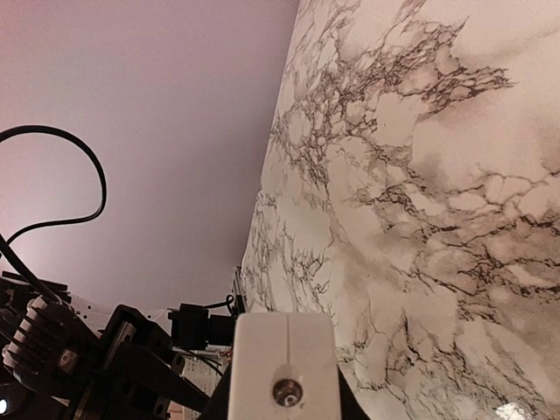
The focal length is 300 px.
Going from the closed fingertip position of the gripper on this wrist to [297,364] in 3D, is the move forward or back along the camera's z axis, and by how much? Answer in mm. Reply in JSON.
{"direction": "back", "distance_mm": 32}

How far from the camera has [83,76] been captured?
1.847 ft

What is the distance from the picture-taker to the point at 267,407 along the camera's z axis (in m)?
0.05

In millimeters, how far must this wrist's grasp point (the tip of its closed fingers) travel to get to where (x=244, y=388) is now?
40

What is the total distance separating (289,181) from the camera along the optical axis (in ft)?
1.41

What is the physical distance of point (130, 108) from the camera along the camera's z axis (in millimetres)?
608

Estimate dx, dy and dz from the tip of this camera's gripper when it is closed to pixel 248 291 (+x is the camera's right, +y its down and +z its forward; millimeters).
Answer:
(-53, 116, 492)

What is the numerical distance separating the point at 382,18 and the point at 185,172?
0.54 metres

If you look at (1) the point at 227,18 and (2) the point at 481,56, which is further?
(1) the point at 227,18

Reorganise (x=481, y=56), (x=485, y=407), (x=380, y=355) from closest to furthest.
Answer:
(x=485, y=407), (x=481, y=56), (x=380, y=355)

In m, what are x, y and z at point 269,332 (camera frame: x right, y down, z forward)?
(-0.001, 0.030, 0.068)

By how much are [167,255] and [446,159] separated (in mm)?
682

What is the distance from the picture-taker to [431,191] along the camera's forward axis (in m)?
0.15

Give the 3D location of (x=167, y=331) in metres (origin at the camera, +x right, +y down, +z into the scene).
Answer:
(-0.197, 0.230, 0.508)

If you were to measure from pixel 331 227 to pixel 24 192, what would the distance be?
0.76 m

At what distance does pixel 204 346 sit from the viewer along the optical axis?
20.72 inches

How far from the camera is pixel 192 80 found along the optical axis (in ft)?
2.04

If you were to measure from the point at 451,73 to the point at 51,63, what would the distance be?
0.80 m

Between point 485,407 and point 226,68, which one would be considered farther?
point 226,68

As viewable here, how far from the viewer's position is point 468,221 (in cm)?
12.2

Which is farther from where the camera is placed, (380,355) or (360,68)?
(360,68)

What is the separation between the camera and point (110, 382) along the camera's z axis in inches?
5.01

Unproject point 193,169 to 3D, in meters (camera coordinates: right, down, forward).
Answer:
(-0.181, -0.088, 0.668)

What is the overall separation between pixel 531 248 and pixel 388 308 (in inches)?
3.96

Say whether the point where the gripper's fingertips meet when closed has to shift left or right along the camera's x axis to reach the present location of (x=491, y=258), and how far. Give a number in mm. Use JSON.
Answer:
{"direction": "right", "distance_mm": 91}

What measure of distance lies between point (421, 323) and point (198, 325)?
0.47 meters

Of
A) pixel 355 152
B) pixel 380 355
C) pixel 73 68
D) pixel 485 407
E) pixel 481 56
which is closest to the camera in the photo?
pixel 485 407
